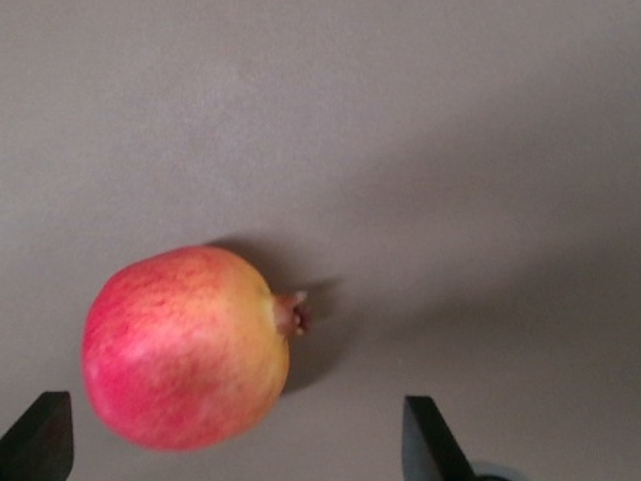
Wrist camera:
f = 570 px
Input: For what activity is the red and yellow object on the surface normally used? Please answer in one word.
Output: Eating
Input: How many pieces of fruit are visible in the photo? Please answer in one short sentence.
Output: There is one piece of fruit.
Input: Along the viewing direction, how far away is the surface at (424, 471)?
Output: It's 13.0cm away.
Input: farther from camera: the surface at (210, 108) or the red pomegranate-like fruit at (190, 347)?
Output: It would be the surface at (210, 108).
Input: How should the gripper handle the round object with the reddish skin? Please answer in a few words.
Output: Grasp gently around its sides.
